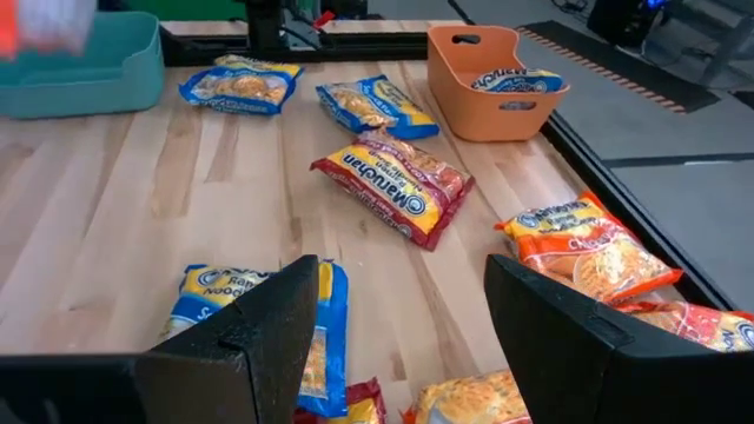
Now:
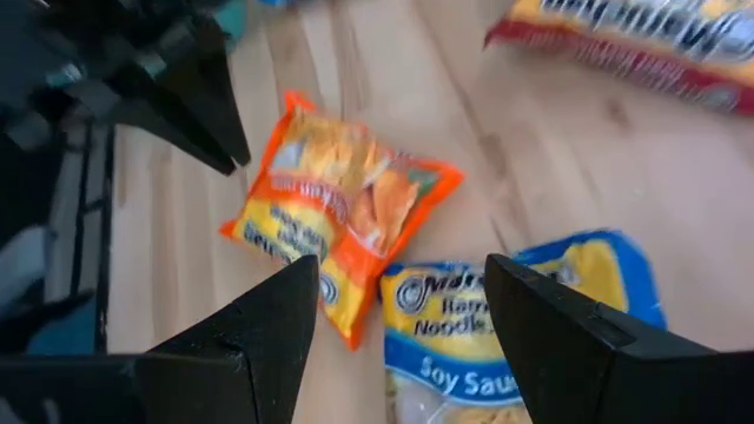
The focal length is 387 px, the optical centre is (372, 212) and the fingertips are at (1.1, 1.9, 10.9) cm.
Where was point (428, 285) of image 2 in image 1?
[224, 273]
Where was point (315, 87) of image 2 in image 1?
[192, 160]
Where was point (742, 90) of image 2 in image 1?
[413, 230]
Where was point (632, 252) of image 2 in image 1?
[342, 273]
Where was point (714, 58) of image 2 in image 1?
[404, 210]
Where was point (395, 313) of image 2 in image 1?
[193, 285]
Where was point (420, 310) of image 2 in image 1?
[212, 283]
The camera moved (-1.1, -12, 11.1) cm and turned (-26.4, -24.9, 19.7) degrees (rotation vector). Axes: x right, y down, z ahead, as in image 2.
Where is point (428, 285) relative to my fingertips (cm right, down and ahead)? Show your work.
Same point in image 1: (224, 273)
Lens distortion: small
Without the rotation = (224, 273) rotated by (26.4, 24.9, -19.7) degrees = (394, 109)
Parallax in y = 109 - 285 = -176 px
Pixels from centre = 109 - 212 = -103 px
Depth = (focal length * move down - pixels from centre * move ahead) / parallax = (387 * (-12) - (-103) * 11.1) / (-176) = (-4644 - (-1143.3)) / (-176) = -3500.7 / (-176) = 19.9 cm
Right of the camera = (x - centre x) * depth / focal length = (428 - 372) * 19.9 / 387 = 2.9 cm
Down from the camera = (y - centre y) * depth / focal length = (285 - 212) * 19.9 / 387 = 3.8 cm
From the fingertips = (right, down, depth) - fingertips = (2.9, 3.8, 19.9) - (1.1, 1.9, 10.9) = (1.8, 1.9, 9.0) cm
Between the fingers? no
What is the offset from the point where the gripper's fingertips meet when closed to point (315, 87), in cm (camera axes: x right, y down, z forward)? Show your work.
Same point in image 1: (192, 160)
Lens distortion: small
Without the rotation = (192, 160) rotated by (26.4, 24.9, -19.7) degrees = (321, 13)
Parallax in y = 13 - 87 = -74 px
Pixels from centre = 13 - 212 = -199 px
Depth = (focal length * move down - pixels from centre * move ahead) / parallax = (387 * (-12) - (-199) * 11.1) / (-74) = (-4644 - (-2208.9)) / (-74) = -2435.1 / (-74) = 32.9 cm
Right of the camera = (x - centre x) * depth / focal length = (315 - 372) * 32.9 / 387 = -4.8 cm
Down from the camera = (y - centre y) * depth / focal length = (87 - 212) * 32.9 / 387 = -10.6 cm
From the fingertips = (right, down, depth) - fingertips = (-4.8, -10.6, 32.9) - (1.1, 1.9, 10.9) = (-5.9, -12.5, 22.0) cm
Between the fingers? no
